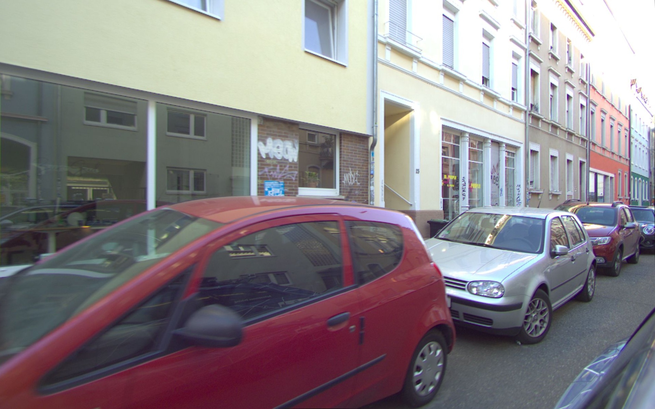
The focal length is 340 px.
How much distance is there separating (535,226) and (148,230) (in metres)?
5.36

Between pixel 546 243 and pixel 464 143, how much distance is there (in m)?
7.50

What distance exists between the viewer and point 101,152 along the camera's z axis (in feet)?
30.2

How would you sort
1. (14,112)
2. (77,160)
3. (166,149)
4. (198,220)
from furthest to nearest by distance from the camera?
(166,149)
(77,160)
(14,112)
(198,220)

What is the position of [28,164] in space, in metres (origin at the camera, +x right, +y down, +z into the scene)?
(-7.18, -0.85, 8.24)

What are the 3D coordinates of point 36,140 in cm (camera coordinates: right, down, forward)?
(-706, -143, 834)

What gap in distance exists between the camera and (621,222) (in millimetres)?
7660

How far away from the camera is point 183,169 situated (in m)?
9.08

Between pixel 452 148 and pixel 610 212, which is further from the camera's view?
pixel 452 148

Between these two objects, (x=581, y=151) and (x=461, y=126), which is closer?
(x=461, y=126)

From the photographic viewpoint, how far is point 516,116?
13.3 m

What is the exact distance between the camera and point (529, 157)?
13967 mm

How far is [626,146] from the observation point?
90.0ft

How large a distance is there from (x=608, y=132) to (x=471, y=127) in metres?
19.6

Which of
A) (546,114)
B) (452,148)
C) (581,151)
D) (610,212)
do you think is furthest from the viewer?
(581,151)

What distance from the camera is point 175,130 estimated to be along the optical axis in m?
8.70

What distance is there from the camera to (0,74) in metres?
3.91

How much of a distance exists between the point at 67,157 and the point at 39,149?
560 millimetres

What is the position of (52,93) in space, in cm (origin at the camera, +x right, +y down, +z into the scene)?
(-467, -177, 584)

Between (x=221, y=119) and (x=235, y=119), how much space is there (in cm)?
121

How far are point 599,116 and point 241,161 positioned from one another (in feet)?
82.5

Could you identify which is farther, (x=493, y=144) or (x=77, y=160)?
(x=493, y=144)

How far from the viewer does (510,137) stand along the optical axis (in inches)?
511
